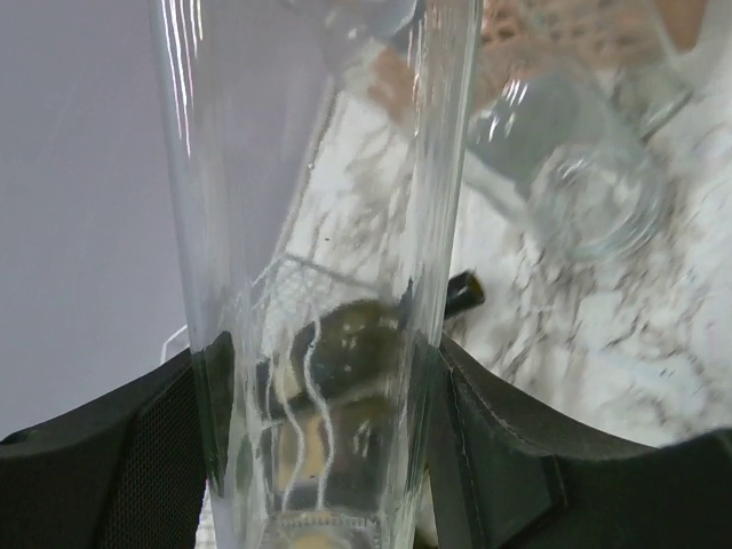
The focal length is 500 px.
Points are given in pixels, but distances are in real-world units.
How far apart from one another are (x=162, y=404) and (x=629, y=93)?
1.379 feet

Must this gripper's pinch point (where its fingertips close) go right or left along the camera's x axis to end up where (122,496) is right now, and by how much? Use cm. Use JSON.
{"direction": "left", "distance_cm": 2.3}

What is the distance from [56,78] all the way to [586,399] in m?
0.600

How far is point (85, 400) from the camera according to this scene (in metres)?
0.604

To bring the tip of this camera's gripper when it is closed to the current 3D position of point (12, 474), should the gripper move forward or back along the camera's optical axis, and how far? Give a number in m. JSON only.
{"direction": "back", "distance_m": 0.101}

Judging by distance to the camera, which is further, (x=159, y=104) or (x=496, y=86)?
(x=159, y=104)

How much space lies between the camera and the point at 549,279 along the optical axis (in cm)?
38.8

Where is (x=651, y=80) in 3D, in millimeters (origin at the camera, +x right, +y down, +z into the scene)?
(216, -147, 382)

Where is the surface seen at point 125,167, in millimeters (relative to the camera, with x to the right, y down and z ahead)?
(-290, -128, 583)

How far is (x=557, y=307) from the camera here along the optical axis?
376mm

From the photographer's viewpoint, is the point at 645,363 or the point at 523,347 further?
the point at 523,347

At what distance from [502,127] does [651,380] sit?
185 millimetres

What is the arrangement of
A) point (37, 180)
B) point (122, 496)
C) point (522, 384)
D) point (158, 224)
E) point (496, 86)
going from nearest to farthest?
point (122, 496), point (496, 86), point (522, 384), point (37, 180), point (158, 224)

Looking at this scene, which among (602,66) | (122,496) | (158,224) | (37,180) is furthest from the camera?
(158,224)

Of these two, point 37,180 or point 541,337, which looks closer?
point 541,337

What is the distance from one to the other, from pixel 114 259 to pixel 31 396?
18.9 cm

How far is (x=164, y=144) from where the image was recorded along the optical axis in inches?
23.80

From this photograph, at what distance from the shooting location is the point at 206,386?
0.368 feet

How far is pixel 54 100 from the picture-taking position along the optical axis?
52.6 cm

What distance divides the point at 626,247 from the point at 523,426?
32.0 centimetres

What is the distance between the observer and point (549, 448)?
0.065m

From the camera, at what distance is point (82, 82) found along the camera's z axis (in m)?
0.539

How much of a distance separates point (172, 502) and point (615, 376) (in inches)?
12.38

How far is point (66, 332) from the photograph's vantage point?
57.8 cm

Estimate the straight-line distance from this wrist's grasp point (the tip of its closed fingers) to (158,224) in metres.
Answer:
0.540

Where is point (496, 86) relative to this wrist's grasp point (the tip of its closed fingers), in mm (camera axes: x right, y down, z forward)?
(82, -120, 116)

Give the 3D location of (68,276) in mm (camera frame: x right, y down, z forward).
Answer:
(-351, 2, 566)
